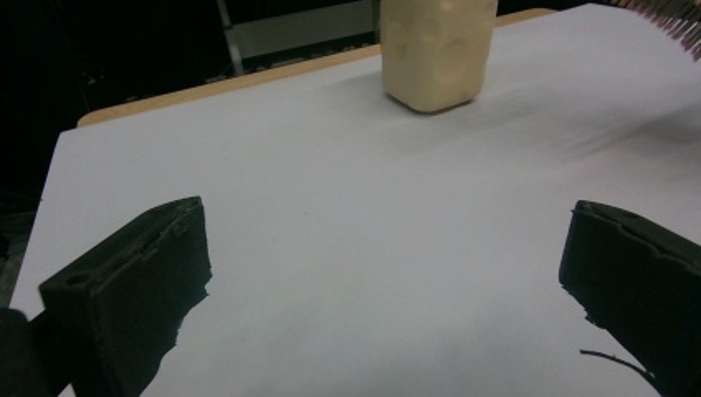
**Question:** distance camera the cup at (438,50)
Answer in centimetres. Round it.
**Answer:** That's 30 centimeters.

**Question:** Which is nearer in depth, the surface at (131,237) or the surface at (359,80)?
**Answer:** Should be the surface at (131,237).

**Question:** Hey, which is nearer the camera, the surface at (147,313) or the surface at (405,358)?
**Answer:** The closer one is the surface at (147,313).

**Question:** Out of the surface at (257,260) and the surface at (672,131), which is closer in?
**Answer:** The surface at (257,260) sits closer.

